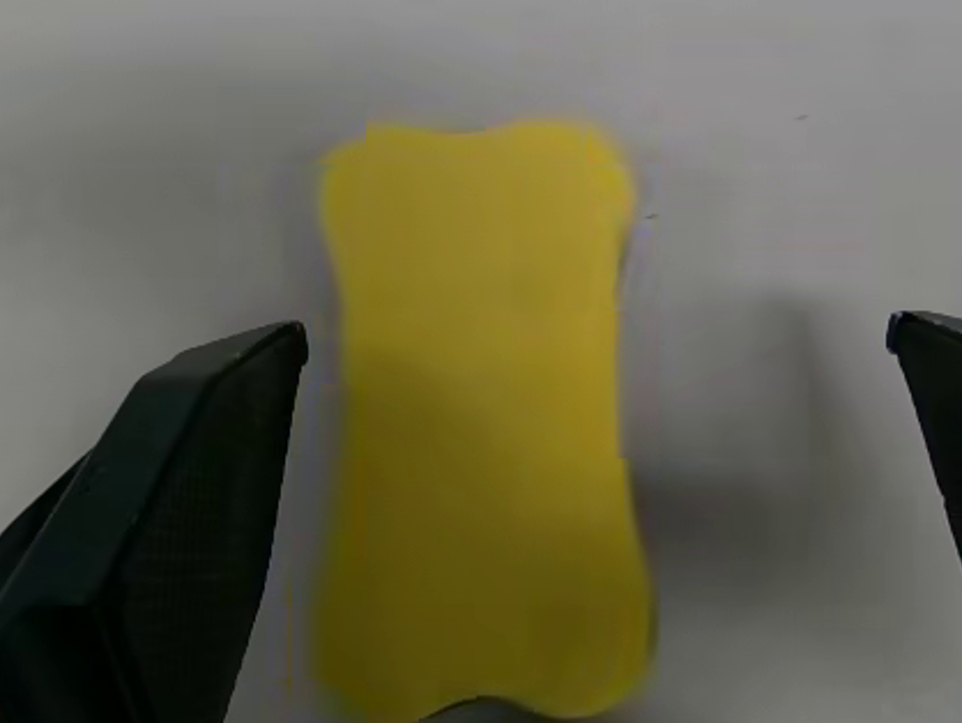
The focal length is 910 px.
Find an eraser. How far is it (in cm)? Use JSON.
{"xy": [482, 415], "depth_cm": 9.8}
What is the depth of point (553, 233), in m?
0.107
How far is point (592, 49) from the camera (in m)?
0.137
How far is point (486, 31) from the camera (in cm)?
13.8
